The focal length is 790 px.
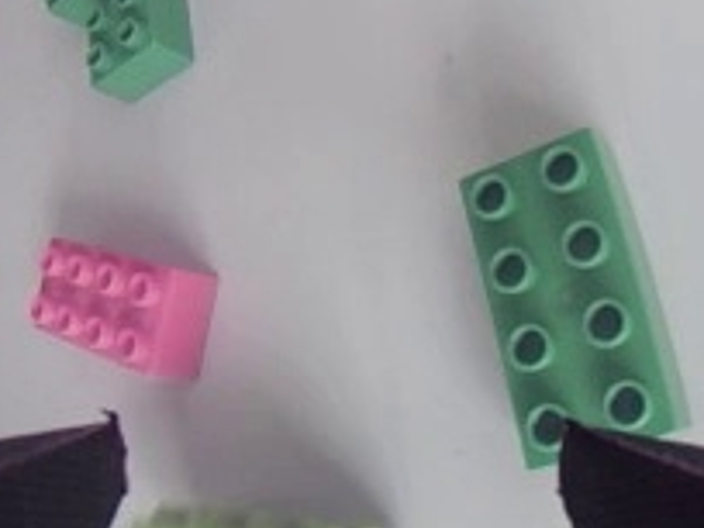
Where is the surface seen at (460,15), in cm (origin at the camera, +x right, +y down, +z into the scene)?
(2.8, -6.4, 19.4)

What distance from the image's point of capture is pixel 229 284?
223 millimetres

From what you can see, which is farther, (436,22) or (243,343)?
(243,343)

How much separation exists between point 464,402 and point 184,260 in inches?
3.97

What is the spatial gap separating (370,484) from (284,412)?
0.106 feet

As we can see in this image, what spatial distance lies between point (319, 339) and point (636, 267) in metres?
0.088

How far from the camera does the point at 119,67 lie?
0.781 ft

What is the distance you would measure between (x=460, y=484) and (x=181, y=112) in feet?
0.479

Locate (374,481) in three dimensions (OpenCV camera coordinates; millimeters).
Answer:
(5, 53, 188)

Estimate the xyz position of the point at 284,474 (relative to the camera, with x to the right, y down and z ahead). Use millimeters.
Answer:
(-18, 56, 203)

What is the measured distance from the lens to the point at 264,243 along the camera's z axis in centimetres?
21.8

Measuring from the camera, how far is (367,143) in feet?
0.668

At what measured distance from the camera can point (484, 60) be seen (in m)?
0.188

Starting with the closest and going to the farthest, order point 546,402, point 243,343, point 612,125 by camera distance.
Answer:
1. point 546,402
2. point 612,125
3. point 243,343

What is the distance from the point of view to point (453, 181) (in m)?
0.188

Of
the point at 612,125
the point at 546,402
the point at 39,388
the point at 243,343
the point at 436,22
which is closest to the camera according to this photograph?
the point at 546,402

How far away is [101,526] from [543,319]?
0.295 feet

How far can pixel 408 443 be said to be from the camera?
0.185 m

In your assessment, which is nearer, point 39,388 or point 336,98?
point 336,98

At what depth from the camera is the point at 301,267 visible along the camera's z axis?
0.210 metres

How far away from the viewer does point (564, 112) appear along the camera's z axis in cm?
17.5

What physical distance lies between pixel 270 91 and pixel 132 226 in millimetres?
66

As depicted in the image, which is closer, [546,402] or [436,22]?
[546,402]
